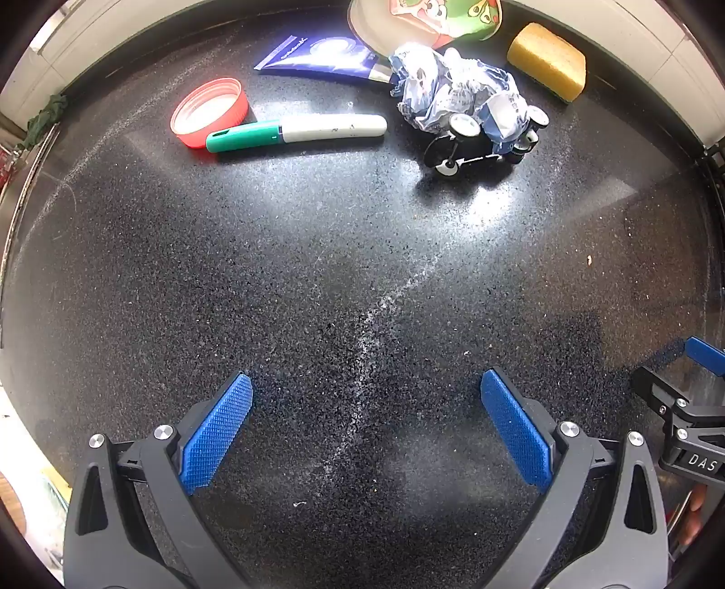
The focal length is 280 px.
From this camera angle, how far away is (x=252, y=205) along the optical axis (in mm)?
139

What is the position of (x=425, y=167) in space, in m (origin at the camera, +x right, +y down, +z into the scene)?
(0.035, -0.073, 0.140)

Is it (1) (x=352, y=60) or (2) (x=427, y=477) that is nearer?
(2) (x=427, y=477)

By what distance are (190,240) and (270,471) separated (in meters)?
0.14

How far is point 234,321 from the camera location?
0.13m

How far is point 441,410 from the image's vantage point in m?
0.12

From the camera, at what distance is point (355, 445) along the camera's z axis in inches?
4.70

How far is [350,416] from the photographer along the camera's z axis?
12.2 cm

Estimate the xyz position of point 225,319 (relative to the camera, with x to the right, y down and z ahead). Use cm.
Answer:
(-7.0, 1.0, 13.0)

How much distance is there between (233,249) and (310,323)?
0.06 metres

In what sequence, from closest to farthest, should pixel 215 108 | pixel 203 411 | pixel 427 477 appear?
pixel 203 411, pixel 427 477, pixel 215 108

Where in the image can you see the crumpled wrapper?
(457, 85)

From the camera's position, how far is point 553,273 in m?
0.13

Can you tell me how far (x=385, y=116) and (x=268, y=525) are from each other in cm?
25.3

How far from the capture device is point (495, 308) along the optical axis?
128 millimetres

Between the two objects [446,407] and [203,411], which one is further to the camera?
[446,407]

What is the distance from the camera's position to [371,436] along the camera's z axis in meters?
0.12
